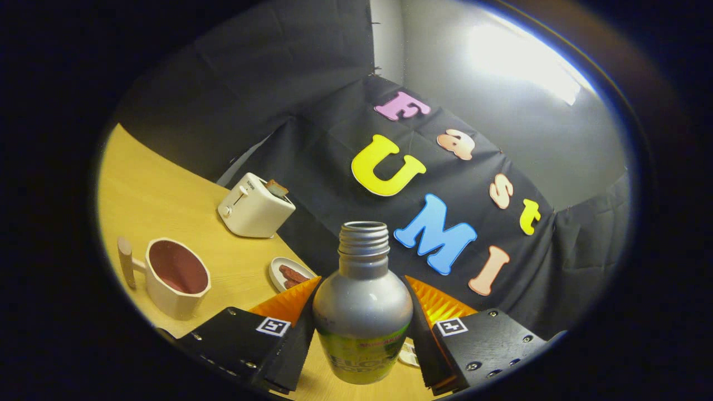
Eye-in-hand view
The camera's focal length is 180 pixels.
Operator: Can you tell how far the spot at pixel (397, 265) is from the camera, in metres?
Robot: Around 0.705 m.
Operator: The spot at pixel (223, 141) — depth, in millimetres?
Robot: Around 758 mm.
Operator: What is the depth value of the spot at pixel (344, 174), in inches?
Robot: Around 32.8 in.
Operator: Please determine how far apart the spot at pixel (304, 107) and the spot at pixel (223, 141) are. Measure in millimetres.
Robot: Around 583 mm.
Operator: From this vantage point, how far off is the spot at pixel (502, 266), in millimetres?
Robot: Around 681 mm.
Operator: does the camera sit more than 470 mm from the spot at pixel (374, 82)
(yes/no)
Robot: Yes.
